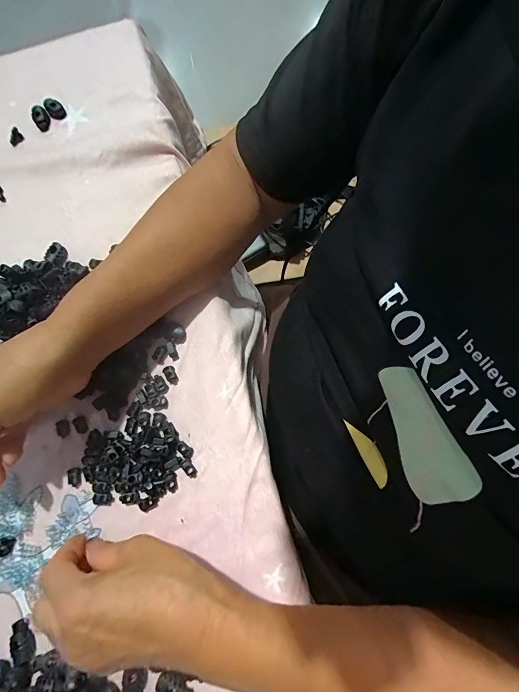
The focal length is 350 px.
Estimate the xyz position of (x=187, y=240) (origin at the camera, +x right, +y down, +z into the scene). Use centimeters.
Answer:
(-6.2, -9.0, 29.8)

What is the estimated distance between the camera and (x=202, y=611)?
0.212 metres

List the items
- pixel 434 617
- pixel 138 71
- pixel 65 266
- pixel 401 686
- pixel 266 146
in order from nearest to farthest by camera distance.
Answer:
pixel 401 686, pixel 434 617, pixel 266 146, pixel 65 266, pixel 138 71

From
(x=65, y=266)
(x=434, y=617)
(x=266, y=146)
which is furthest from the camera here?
(x=65, y=266)

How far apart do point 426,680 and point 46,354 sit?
1.014ft

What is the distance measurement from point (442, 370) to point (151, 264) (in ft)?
0.735

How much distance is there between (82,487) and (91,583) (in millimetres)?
102

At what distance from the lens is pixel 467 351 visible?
173mm

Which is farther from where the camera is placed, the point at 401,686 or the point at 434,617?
the point at 434,617

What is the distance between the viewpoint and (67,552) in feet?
0.869

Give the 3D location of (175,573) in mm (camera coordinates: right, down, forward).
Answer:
(-54, 148, 225)

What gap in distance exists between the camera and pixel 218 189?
305mm

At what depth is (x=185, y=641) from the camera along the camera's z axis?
0.208 m

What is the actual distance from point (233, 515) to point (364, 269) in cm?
22.5

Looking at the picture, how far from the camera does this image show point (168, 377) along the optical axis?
0.323m

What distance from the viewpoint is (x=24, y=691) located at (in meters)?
0.267

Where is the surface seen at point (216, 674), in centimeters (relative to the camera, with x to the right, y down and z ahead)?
(-2.5, 19.4, 20.5)

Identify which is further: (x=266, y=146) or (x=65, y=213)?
(x=65, y=213)

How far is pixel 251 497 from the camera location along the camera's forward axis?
29.8cm

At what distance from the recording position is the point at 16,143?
38.7 cm

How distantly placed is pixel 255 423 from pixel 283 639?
0.494 feet

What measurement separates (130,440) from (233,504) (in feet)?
0.354

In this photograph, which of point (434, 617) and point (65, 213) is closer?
point (434, 617)
